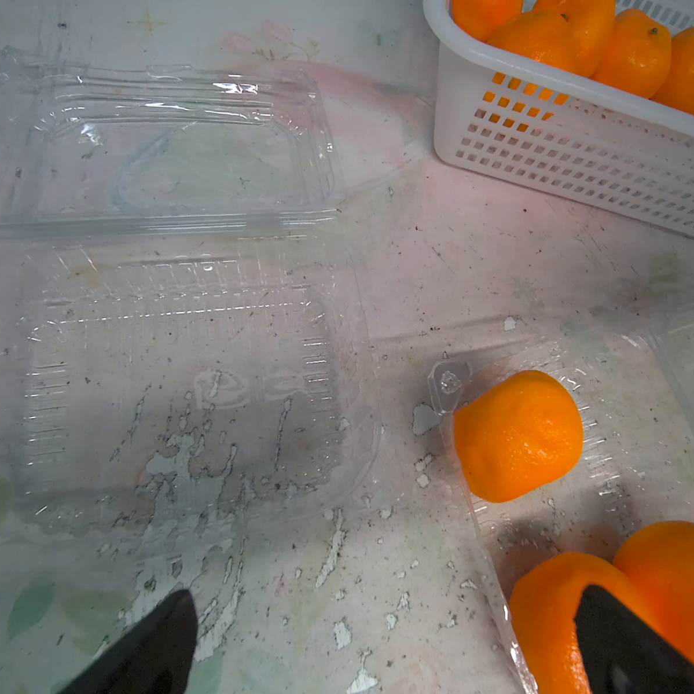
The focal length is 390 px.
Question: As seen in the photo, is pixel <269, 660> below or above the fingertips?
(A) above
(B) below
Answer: (B)

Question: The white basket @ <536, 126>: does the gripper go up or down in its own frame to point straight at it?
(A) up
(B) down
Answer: (A)

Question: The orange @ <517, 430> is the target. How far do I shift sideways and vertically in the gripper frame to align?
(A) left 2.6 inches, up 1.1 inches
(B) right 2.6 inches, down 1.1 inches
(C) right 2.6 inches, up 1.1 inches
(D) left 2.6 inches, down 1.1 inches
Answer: (B)

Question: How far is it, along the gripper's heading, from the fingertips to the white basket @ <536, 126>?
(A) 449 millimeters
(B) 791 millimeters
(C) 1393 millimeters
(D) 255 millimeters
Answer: (D)

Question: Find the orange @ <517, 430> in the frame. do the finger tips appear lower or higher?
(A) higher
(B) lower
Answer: (B)

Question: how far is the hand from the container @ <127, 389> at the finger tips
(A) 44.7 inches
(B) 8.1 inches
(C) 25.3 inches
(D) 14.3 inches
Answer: (B)

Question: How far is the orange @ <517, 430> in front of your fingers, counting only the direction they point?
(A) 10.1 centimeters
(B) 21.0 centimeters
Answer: (A)

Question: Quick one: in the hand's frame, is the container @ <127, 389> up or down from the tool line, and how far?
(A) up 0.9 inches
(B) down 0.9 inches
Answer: (B)

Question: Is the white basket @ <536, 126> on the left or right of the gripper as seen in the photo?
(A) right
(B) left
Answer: (A)

